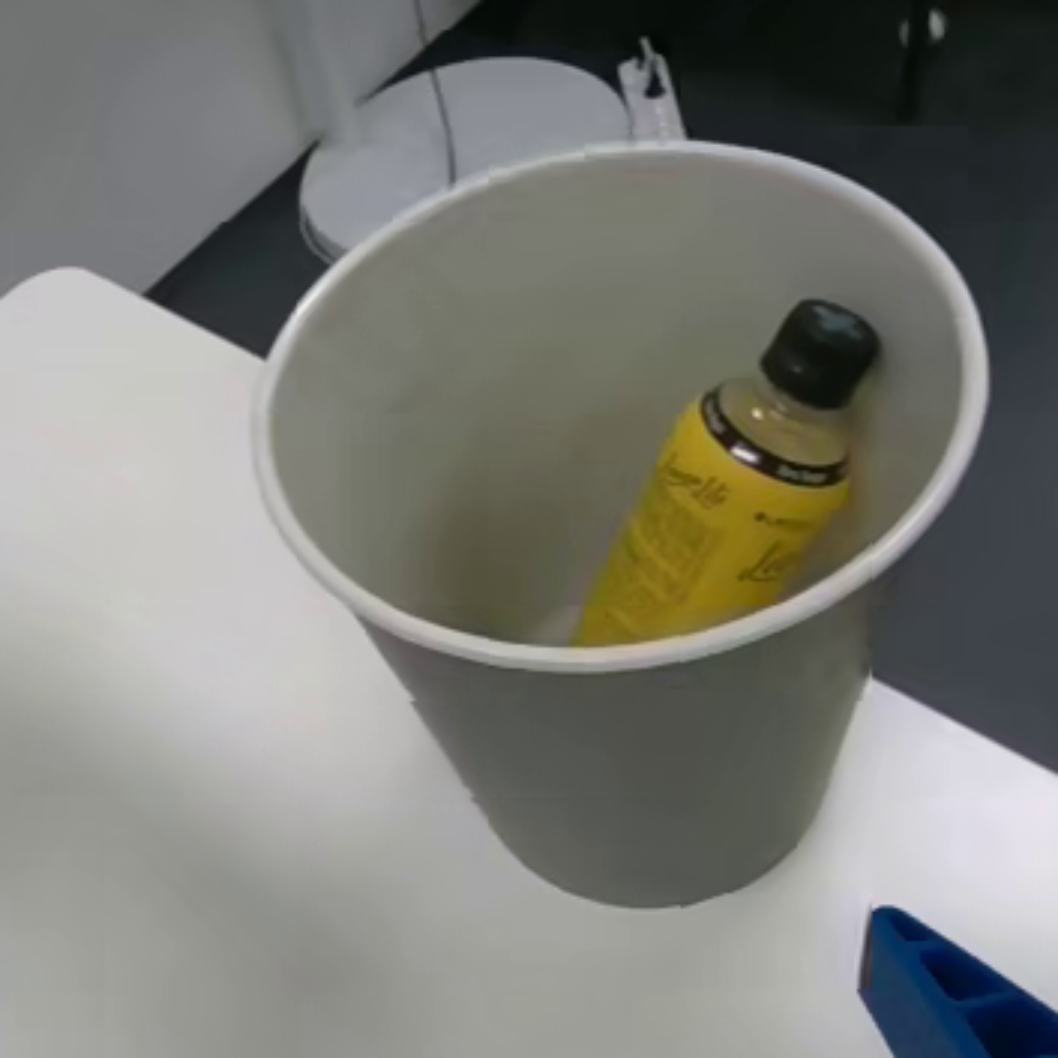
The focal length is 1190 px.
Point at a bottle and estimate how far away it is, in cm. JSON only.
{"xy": [741, 490], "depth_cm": 37.7}
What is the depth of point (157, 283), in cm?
198.3
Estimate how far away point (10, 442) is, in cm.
72.7
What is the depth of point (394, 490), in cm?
44.0
